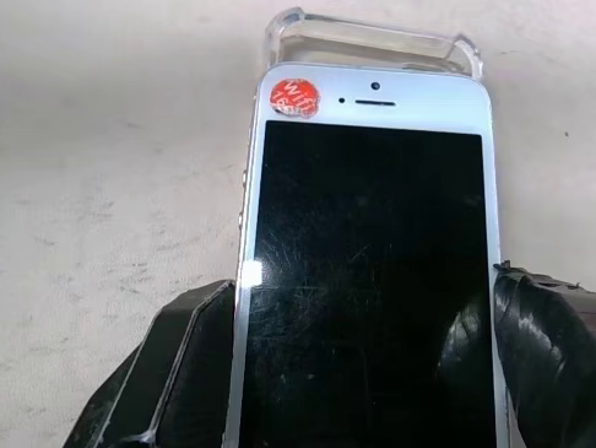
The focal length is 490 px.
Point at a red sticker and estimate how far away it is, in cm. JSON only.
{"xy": [293, 96], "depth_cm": 11.1}
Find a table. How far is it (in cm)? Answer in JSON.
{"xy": [80, 142], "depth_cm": 11.4}
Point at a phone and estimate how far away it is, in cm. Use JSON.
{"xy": [363, 328], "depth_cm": 9.7}
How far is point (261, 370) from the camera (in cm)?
9.3
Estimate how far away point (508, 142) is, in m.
0.13
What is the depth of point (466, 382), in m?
0.10
